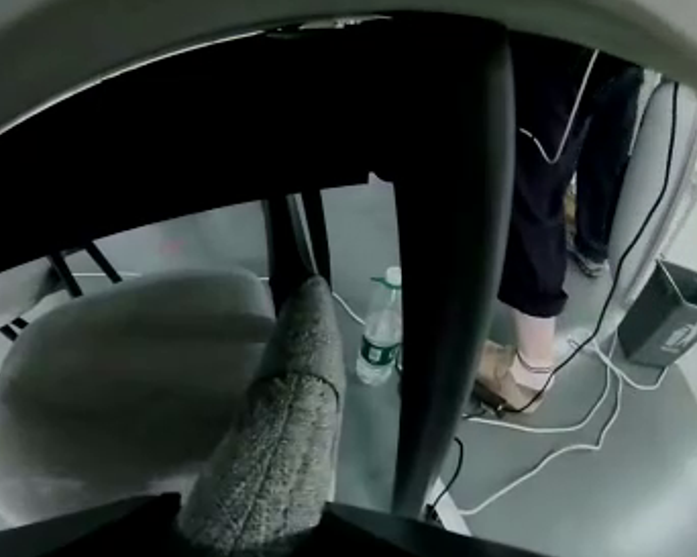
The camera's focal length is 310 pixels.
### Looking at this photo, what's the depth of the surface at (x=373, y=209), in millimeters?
1450 mm

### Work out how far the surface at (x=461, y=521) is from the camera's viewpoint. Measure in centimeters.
55.7 cm

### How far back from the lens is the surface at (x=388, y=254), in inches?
48.2 in

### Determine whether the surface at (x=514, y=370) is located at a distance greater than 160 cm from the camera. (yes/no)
no

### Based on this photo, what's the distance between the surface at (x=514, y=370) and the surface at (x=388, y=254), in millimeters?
598 mm

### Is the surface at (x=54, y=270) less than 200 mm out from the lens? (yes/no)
no

